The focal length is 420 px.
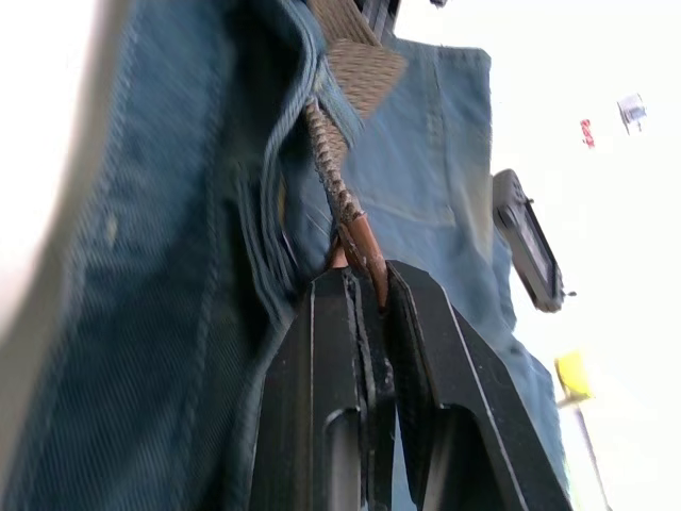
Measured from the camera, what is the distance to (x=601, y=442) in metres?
0.498

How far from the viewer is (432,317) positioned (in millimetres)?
69

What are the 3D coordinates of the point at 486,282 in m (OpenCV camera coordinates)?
(0.114, 0.022, 0.323)

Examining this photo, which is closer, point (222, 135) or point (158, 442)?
point (158, 442)

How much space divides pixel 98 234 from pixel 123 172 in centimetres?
1.9

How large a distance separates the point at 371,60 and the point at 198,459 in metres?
0.144

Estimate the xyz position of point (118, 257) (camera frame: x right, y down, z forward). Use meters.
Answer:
(-0.054, 0.001, 0.100)

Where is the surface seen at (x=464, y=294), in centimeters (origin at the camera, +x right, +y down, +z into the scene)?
(9.2, 3.0, 30.7)

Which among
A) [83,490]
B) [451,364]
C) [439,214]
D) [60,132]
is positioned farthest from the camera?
[439,214]

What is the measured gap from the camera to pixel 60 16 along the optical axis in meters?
0.112

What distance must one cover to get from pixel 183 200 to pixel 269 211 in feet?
0.084

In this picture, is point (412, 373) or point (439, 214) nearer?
point (412, 373)

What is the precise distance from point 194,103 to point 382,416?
11.1 cm

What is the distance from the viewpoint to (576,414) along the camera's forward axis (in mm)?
473

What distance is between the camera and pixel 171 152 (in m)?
0.119

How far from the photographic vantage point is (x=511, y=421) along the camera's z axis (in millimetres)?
57

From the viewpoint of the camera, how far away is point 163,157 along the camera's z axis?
11.7 cm

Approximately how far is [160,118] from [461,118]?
0.966 ft

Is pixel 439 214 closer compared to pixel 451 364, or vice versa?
pixel 451 364

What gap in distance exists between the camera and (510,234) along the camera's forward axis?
0.517 metres

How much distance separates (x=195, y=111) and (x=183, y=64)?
0.053 ft

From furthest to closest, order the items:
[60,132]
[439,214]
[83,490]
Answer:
[439,214], [60,132], [83,490]

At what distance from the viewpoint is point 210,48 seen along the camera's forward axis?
13.9cm
